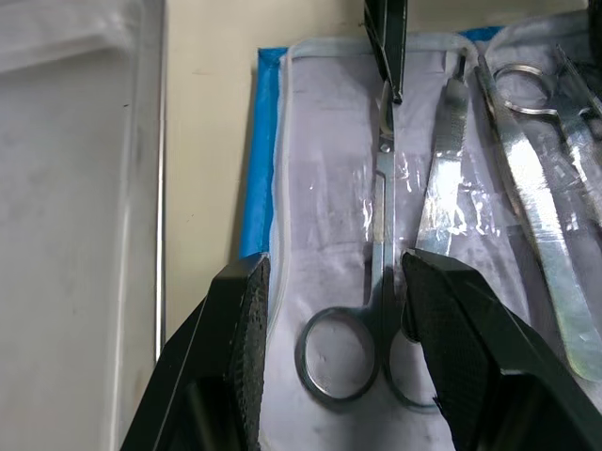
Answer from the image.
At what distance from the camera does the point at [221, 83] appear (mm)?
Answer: The depth is 177 mm.
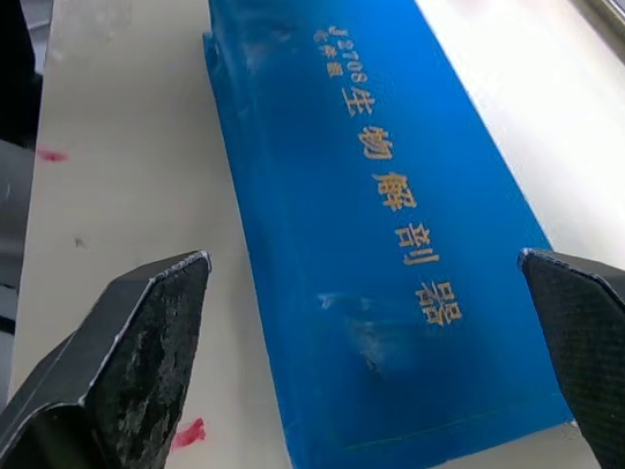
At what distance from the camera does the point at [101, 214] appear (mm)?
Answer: The depth is 135 mm.
